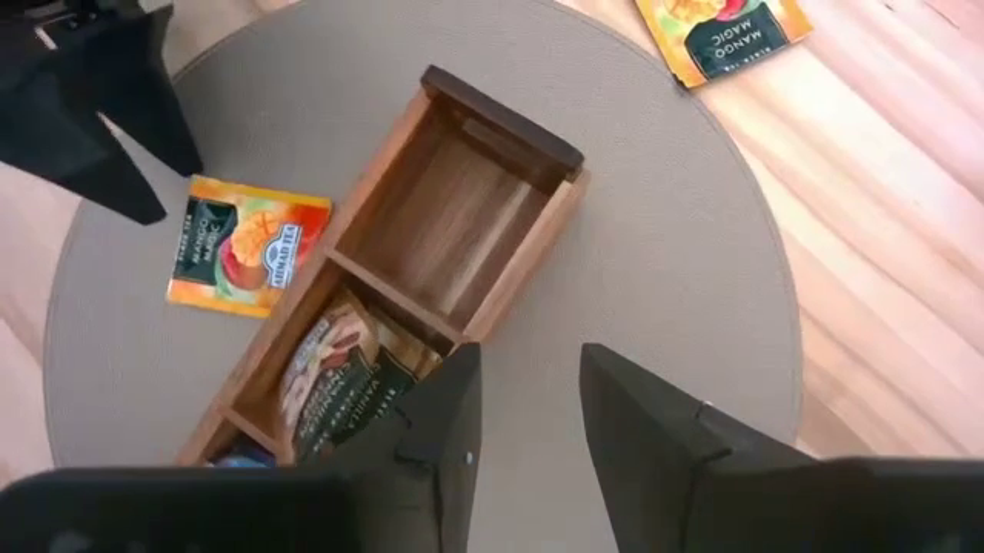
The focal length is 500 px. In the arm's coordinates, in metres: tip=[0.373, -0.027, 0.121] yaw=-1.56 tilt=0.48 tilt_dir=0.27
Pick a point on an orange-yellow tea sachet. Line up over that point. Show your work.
Orange-yellow tea sachet: pixel (715, 36)
Where the gripper would land: (546, 347)
Offset right in the image ≈ 0.085 m
Offset up in the image ≈ 0.150 m
Image right, in the arm's axes = (cos(yaw), sin(yaw)) = (cos(-1.56), sin(-1.56)) = (0.011, -1.000)
Image up, in the arm's axes = (-sin(yaw), cos(yaw)) = (1.000, 0.011)
Move = offset right × image right + offset up × image up = 0.085 × (0.011, -1.000) + 0.150 × (1.000, 0.011) = (0.151, -0.083) m
Goal = tip + move = (0.373, -0.027) + (0.151, -0.083) = (0.524, -0.110) m
Length of the move = √(0.151² + (-0.083)²) = 0.172 m
Lined up before moving (within 0.02 m)? 0.172 ≥ 0.02, so no
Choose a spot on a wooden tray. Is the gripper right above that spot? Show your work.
Wooden tray: pixel (463, 200)
Where the gripper would land: (546, 347)
Offset right in the image ≈ -0.038 m
Offset up in the image ≈ 0.070 m
Image right, in the arm's axes = (cos(yaw), sin(yaw)) = (cos(-1.56), sin(-1.56)) = (0.011, -1.000)
Image up, in the arm's axes = (-sin(yaw), cos(yaw)) = (1.000, 0.011)
Move = offset right × image right + offset up × image up = -0.038 × (0.011, -1.000) + 0.070 × (1.000, 0.011) = (0.070, 0.039) m
Goal = tip + move = (0.373, -0.027) + (0.070, 0.039) = (0.443, 0.012) m
Length of the move = √(0.070² + 0.039²) = 0.080 m
Lined up (within 0.02 m)? 0.080 ≥ 0.02, so no
